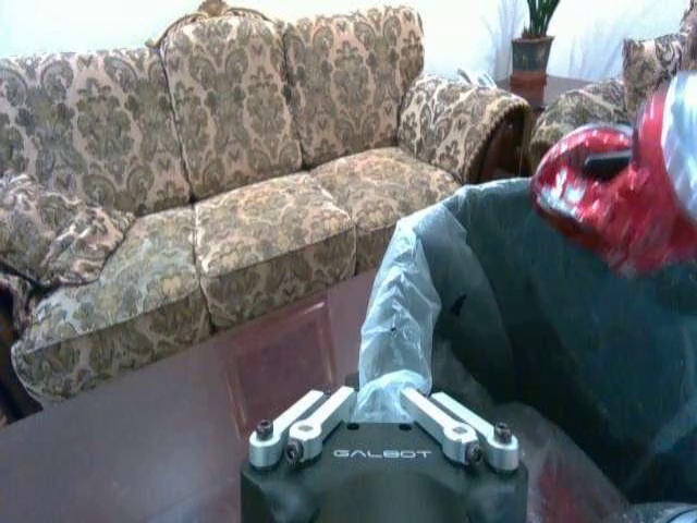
| 3D distance between the point at (150, 182) and the point at (416, 24) | 1.44 meters. |
| camera distance the point at (416, 24) minus the point at (70, 77) | 0.48 meters. |
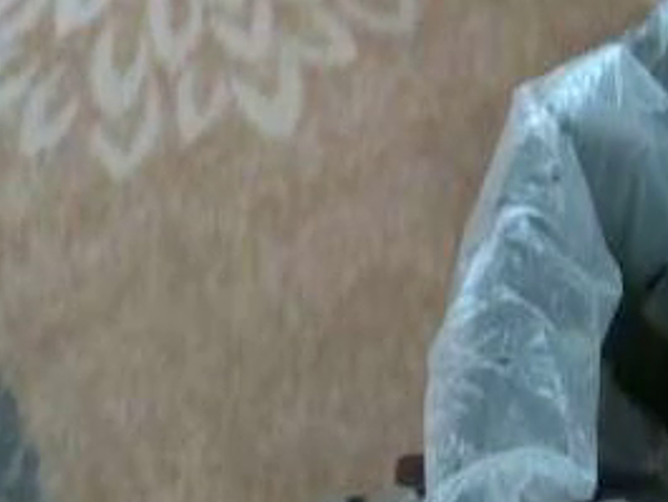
| 3D distance between the point at (13, 361) and the point at (639, 79) | 0.40 meters. |
| camera distance the point at (611, 18) minus the point at (639, 79) | 0.34 meters. |
